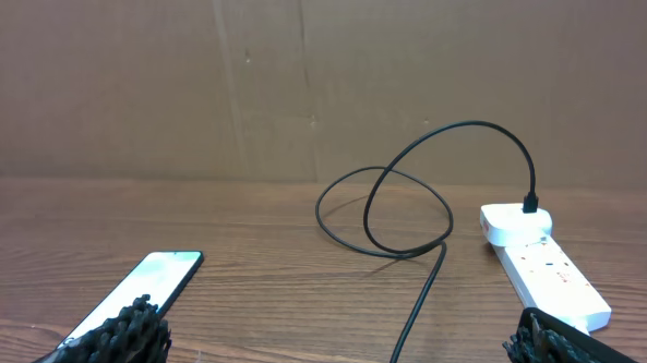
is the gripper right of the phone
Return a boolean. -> true
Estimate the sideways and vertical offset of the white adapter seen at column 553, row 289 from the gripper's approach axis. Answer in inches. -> right 7.7, down 5.8
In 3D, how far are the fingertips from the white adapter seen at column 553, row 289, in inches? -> 12.3
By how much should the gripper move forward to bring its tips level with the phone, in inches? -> 10.0
